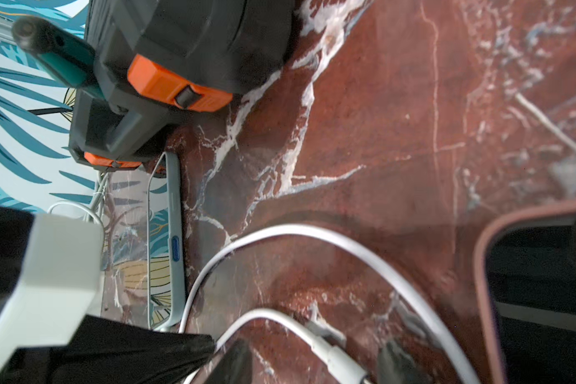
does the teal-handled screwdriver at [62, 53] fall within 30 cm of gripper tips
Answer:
yes
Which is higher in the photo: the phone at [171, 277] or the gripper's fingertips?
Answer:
the phone at [171, 277]
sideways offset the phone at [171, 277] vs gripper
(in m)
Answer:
0.117 m to the left
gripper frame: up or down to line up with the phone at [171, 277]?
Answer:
down
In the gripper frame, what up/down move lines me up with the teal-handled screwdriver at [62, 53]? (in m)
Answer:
0.082 m up
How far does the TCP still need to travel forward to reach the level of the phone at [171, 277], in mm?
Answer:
about 112 mm
